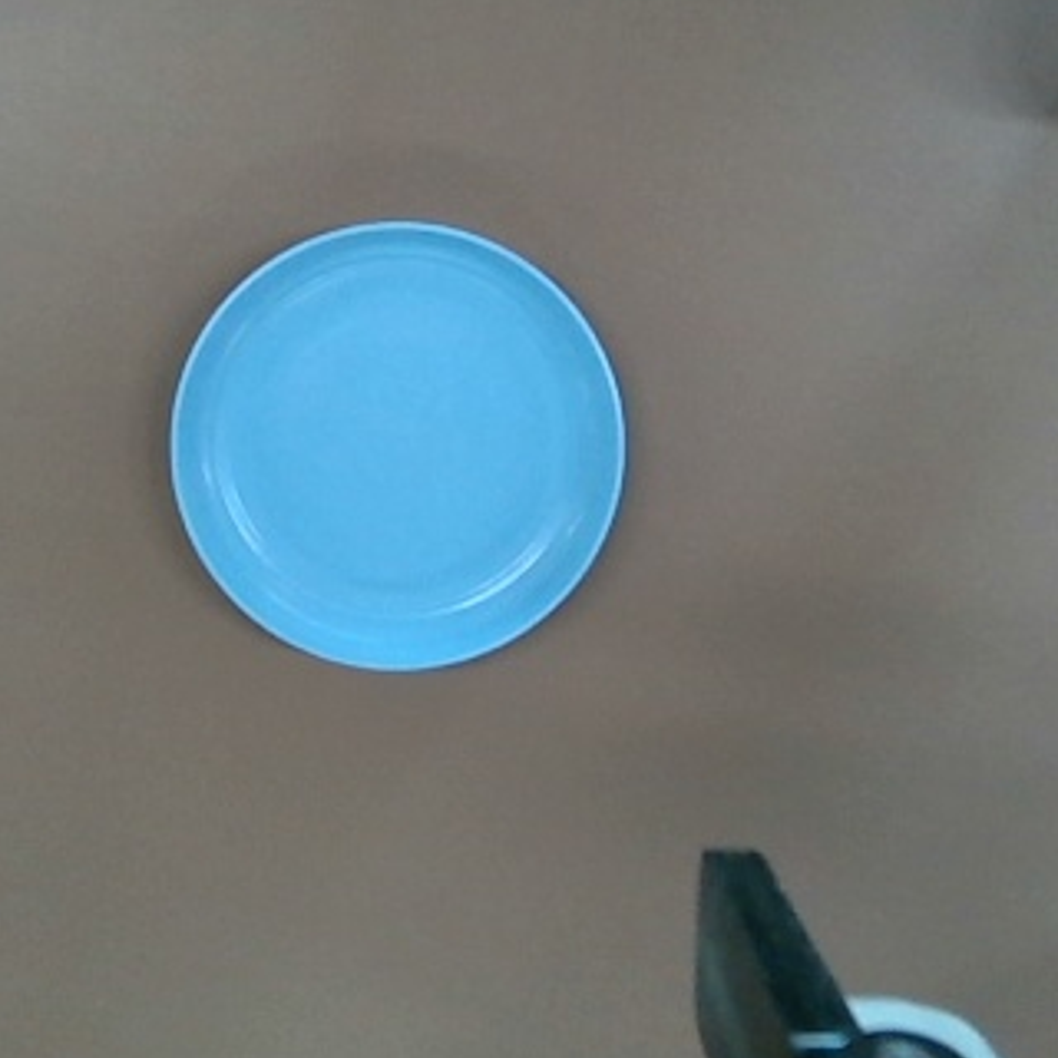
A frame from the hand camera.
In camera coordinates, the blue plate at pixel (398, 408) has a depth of 0.58 meters.
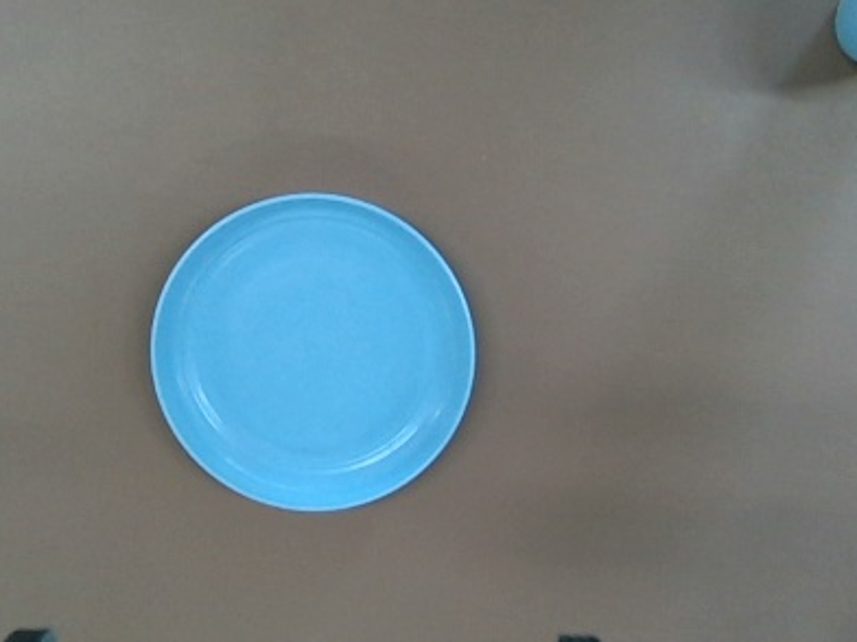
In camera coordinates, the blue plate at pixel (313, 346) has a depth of 0.54 meters.
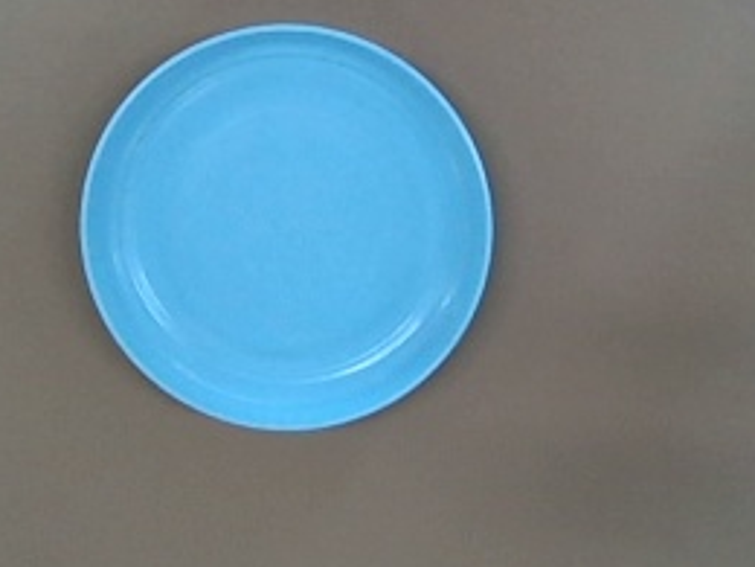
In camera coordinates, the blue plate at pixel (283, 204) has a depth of 0.56 meters.
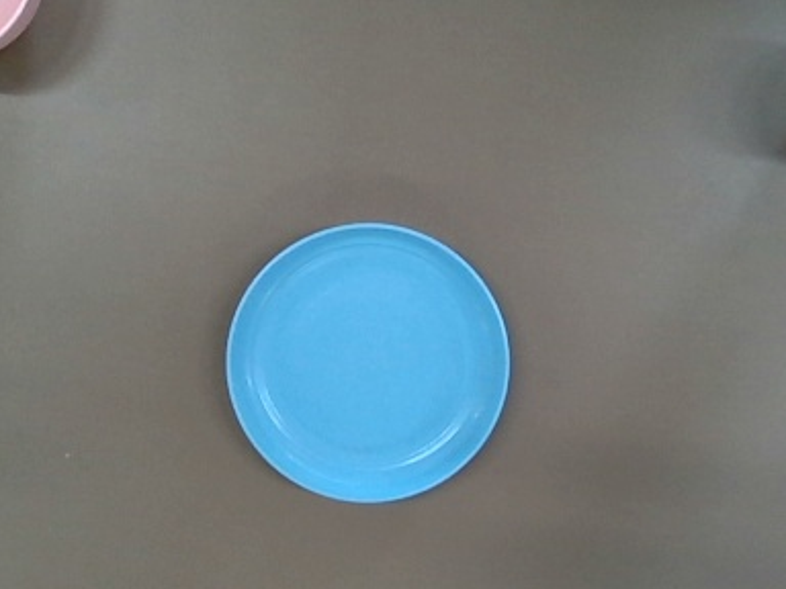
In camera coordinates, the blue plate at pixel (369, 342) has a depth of 0.57 meters.
